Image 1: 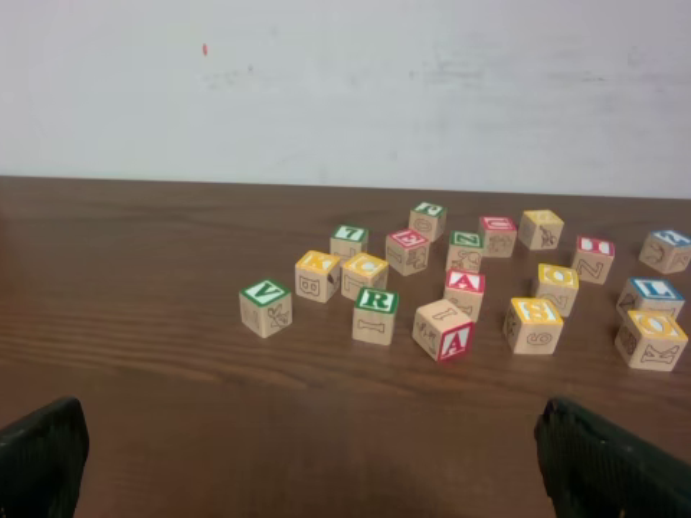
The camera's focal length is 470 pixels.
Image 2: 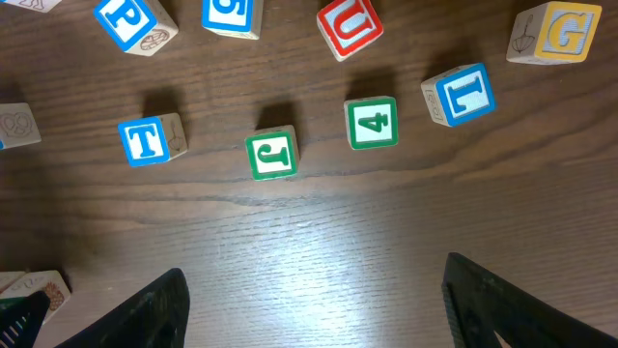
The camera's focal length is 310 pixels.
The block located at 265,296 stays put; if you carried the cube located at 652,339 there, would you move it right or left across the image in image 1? Left.
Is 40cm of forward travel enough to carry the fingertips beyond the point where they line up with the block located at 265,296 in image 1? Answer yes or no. Yes.
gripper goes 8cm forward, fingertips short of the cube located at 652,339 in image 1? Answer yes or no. Yes.
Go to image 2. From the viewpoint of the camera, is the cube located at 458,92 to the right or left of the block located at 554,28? Left.
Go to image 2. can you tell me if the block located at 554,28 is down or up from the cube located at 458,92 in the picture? Up.
